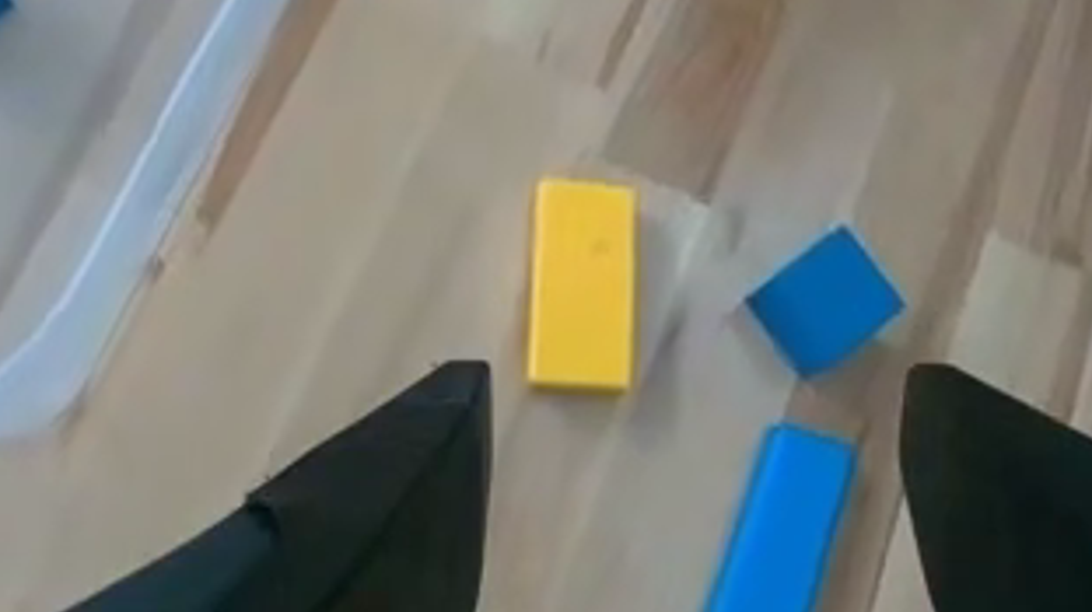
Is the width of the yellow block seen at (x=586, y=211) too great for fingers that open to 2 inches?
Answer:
No.
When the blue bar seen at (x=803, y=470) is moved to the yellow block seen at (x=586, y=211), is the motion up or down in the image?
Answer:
Up.
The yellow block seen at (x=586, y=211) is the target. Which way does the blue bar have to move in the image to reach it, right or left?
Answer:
Left.
